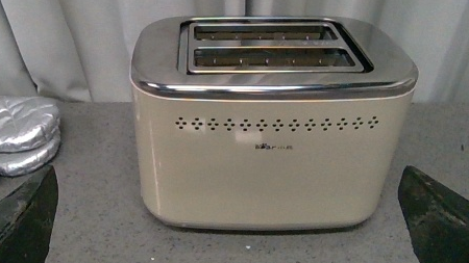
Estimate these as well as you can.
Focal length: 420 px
the toaster left-right relation to gripper: right
the toaster along-axis distance ahead of gripper (millimeters): 202
